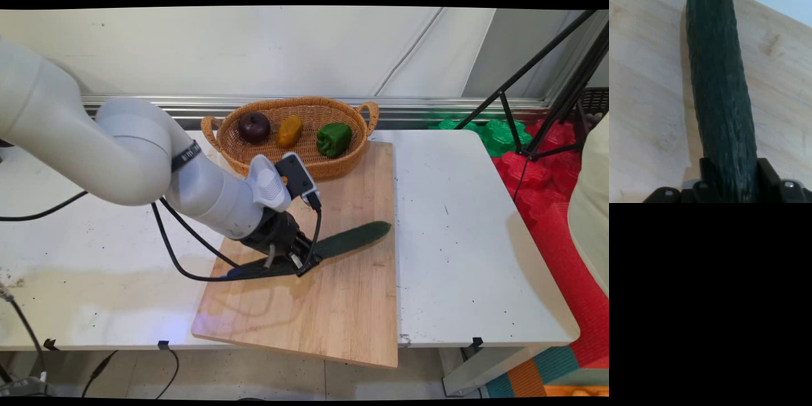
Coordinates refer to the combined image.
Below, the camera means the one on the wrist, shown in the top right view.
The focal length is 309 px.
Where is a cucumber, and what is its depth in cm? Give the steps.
Position in the image: (720, 97)
Opposite edges: (696, 115), (750, 107)
Size in the image = sqrt((750 - 696)**2 + (115 - 107)**2) = 55 px
Physical size ~ 3.2 cm
Depth = focal length * physical size / size in the image = 309 * 3.2 / 55 = 18.0 cm
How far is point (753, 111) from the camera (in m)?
0.27
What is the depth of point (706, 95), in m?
0.18
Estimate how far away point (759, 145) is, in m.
0.26
